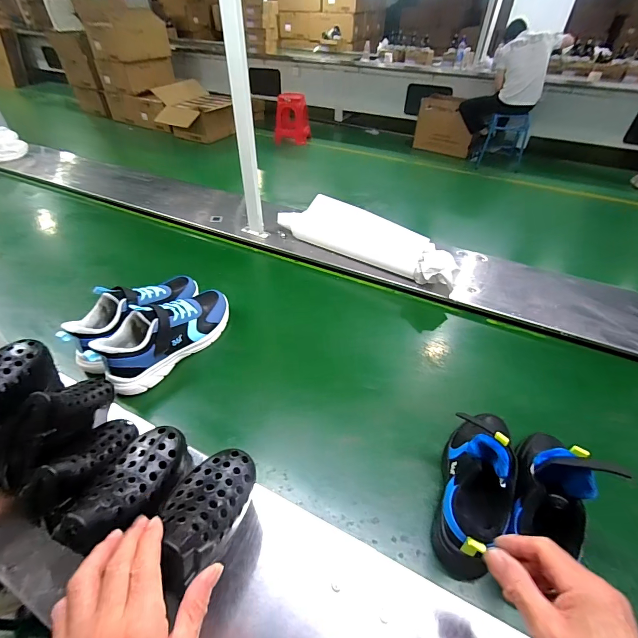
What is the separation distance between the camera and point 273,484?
1.739 feet

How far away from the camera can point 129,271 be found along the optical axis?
3.099 feet

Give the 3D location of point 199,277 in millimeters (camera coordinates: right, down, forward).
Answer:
(-336, -116, 960)

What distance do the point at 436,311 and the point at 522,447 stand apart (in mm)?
370

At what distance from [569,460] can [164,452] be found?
507 mm

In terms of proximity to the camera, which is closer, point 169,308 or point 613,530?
point 613,530

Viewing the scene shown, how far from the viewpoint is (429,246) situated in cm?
90.1

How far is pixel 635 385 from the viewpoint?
26.07 inches

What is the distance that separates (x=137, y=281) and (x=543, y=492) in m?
0.97

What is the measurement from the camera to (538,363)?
71.8cm

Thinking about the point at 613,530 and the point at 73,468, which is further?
the point at 613,530

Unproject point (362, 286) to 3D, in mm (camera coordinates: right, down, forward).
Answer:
(115, -86, 898)

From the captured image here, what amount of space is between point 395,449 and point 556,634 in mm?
345

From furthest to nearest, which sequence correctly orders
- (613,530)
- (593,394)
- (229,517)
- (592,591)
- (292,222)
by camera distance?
(292,222), (593,394), (613,530), (229,517), (592,591)

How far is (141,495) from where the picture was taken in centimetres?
37.7

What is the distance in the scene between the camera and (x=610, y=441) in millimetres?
583

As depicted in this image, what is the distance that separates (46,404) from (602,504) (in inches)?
30.14

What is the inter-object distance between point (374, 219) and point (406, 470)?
69.8 cm

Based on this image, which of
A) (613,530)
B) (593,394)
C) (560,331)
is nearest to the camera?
(613,530)

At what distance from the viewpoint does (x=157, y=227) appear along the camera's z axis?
1059 millimetres

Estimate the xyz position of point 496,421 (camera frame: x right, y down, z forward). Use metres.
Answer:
(0.306, 0.176, 0.589)

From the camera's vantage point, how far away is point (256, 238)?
1044mm

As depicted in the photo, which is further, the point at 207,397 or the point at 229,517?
the point at 207,397
